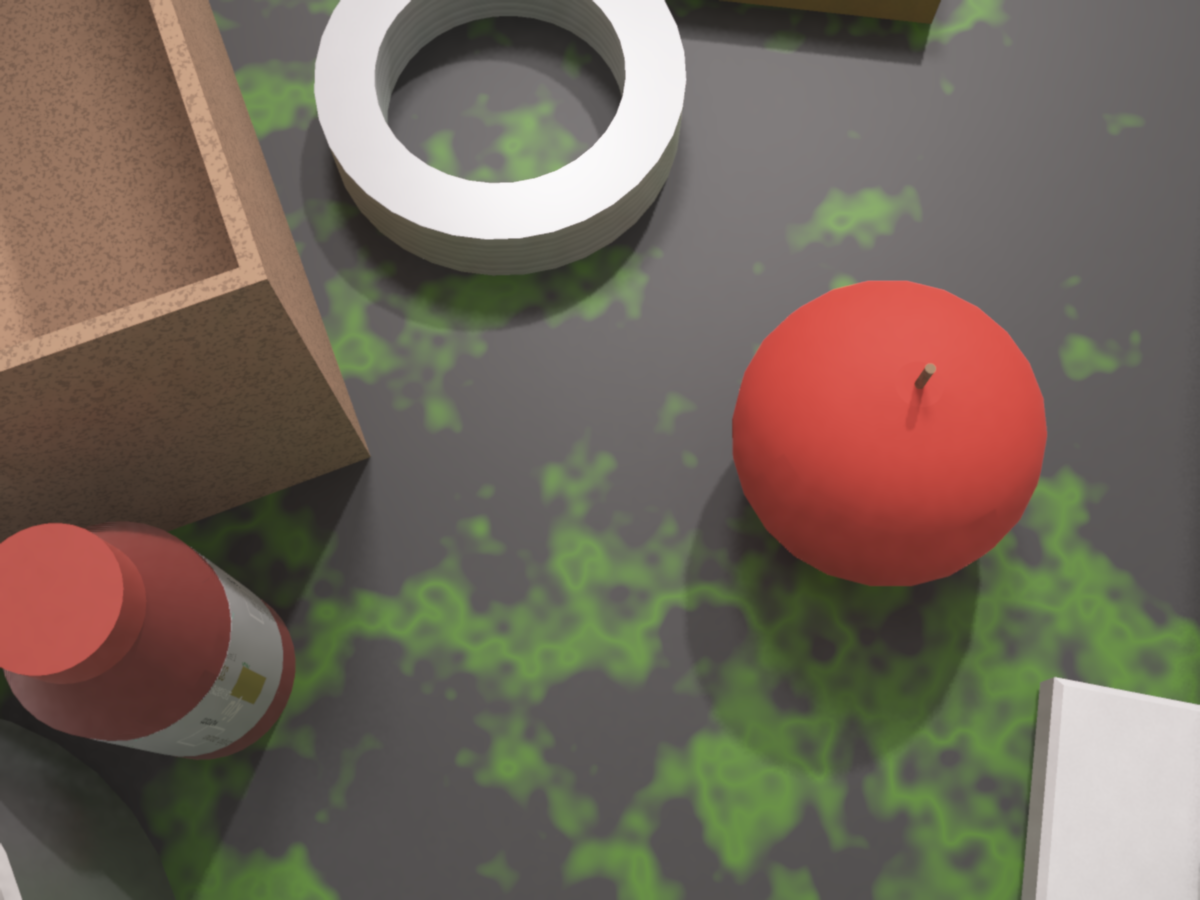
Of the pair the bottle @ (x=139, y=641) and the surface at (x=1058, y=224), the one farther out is the surface at (x=1058, y=224).
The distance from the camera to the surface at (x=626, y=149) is 36.7 cm.
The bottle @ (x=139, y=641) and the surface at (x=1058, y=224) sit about 29.3 cm from each other.
